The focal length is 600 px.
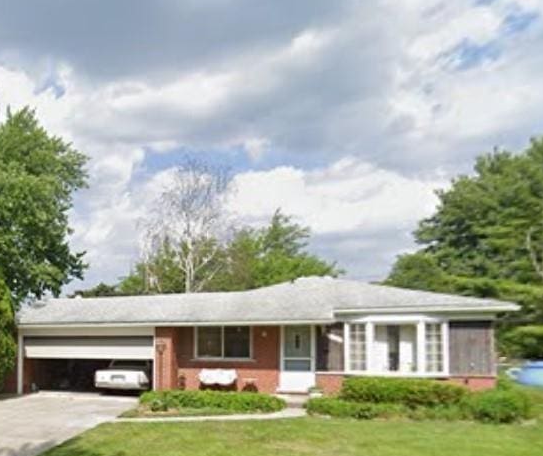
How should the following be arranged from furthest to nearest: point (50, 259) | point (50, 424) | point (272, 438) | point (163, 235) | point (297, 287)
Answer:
point (163, 235) > point (50, 259) > point (297, 287) > point (50, 424) > point (272, 438)

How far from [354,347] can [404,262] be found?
26.3 metres

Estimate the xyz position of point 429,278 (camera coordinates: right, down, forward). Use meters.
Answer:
(10.64, 3.41, 40.52)

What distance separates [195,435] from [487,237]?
29.2 meters

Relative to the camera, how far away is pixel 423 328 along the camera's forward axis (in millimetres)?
17176

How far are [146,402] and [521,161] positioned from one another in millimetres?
30826

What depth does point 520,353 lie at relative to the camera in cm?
2964

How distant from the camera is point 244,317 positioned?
18.4m

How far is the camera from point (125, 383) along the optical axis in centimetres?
1980

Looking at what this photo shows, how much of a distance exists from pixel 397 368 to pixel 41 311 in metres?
13.2

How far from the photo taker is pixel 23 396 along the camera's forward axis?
20.4 m

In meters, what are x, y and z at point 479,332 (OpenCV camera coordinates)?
(5.86, 2.94, 16.87)

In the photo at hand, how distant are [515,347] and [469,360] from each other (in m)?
14.0

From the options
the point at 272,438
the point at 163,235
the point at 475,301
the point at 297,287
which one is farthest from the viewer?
the point at 163,235

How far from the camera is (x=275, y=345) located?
1901cm

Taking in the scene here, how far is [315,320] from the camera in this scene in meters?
17.4

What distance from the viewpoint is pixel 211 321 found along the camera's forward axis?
18.5 m

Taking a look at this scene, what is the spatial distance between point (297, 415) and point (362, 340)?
12.2 feet

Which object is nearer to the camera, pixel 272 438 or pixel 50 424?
pixel 272 438

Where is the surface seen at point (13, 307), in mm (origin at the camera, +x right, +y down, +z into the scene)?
(-9567, 2956, 22498)

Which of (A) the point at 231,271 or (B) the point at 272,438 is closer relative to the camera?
(B) the point at 272,438

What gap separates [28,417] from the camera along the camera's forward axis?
15.6m

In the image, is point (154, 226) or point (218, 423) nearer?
point (218, 423)
